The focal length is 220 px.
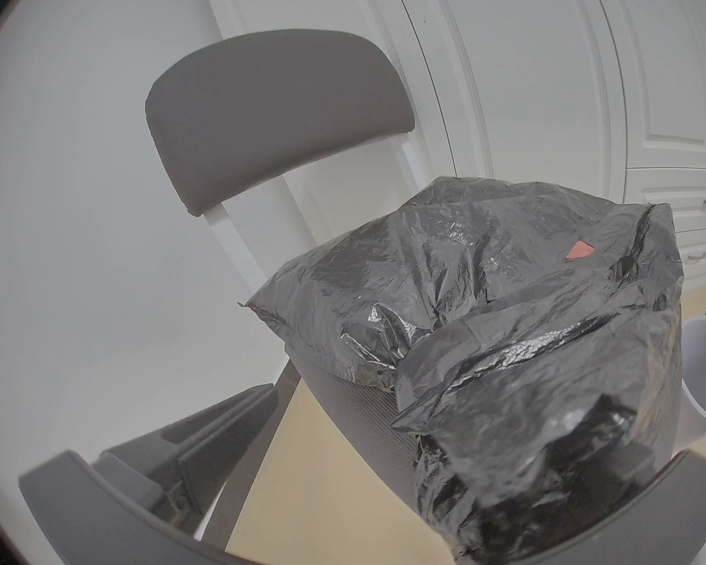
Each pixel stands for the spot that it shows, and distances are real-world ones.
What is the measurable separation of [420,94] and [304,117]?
0.25 meters

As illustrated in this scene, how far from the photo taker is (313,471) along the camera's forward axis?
49.2 cm

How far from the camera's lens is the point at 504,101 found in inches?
11.05

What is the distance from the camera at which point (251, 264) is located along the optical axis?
26.5cm

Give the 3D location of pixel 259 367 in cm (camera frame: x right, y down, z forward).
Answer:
(-29.1, 25.9, 64.9)

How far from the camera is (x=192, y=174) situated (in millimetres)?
197

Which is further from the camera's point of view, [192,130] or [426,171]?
[426,171]

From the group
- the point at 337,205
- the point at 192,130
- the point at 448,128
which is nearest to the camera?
the point at 192,130

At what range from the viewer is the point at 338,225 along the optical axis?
22.63 inches

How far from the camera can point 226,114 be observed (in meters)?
0.20

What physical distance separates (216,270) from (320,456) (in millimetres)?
569

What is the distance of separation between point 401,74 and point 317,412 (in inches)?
34.57

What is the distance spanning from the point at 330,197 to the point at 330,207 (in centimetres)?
2.5

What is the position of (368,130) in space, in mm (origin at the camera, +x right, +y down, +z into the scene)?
(20, -228, 296)

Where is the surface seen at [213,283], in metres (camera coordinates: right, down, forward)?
(-0.369, 0.004, 0.550)

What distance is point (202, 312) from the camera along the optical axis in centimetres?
51.9

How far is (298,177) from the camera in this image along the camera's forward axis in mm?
521

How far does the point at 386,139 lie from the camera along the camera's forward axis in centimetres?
37.8

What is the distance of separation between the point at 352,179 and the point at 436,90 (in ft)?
0.83

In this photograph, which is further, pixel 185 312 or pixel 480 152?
pixel 185 312

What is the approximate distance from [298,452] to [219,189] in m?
0.68

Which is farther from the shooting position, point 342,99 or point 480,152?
point 480,152

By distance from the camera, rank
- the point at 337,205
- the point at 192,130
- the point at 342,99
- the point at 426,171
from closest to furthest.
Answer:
the point at 192,130 < the point at 342,99 < the point at 426,171 < the point at 337,205
